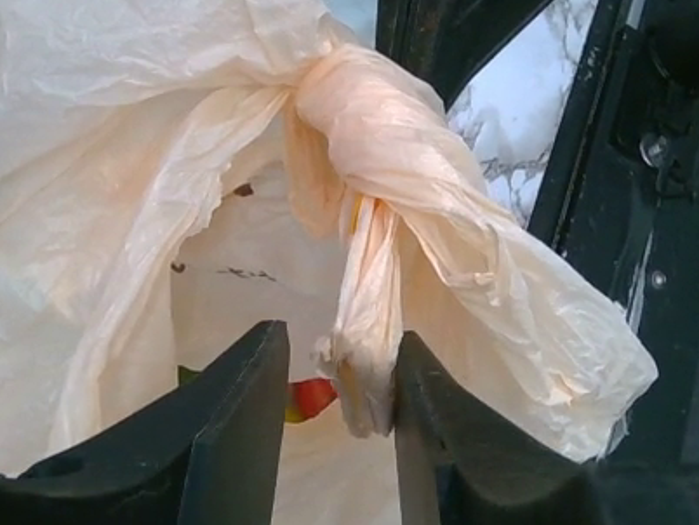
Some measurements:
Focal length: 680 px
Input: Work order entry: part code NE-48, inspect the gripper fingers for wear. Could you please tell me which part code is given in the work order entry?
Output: The part code given is NE-48.
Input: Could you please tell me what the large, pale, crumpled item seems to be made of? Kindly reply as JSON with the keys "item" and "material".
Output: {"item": "large, pale, crumpled item", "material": "thin plastic film"}
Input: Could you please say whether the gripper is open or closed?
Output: The gripper is open, with a gap between its two dark fingers.
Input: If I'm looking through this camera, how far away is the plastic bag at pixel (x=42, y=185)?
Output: 0.183m.
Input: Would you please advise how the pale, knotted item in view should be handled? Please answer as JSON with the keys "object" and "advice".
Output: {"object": "pale, knotted item", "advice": "Grip it gently by the gathered, knotted part and lift slowly, as the thin material could tear or snag."}
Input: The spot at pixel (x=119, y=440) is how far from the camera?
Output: 0.085m.
